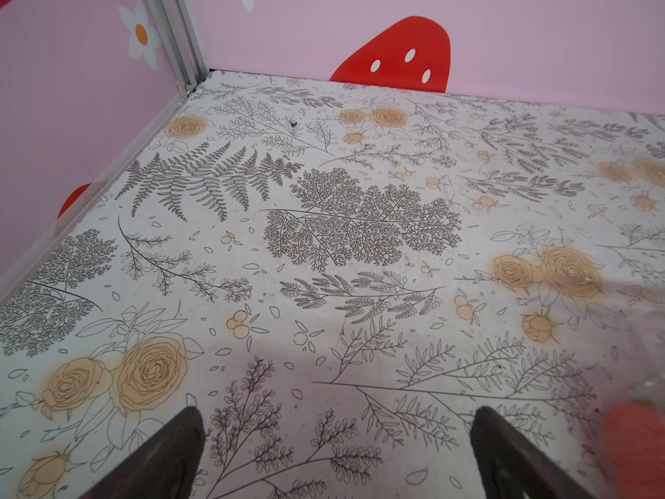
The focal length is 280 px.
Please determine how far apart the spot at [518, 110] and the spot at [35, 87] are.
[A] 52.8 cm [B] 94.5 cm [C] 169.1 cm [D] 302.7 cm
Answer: A
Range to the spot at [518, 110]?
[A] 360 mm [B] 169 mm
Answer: A
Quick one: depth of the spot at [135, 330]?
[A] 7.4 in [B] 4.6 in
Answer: A
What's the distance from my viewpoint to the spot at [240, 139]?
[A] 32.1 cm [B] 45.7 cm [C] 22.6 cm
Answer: A
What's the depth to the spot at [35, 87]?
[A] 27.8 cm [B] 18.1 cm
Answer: A
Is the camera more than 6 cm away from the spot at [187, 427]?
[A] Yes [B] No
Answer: A
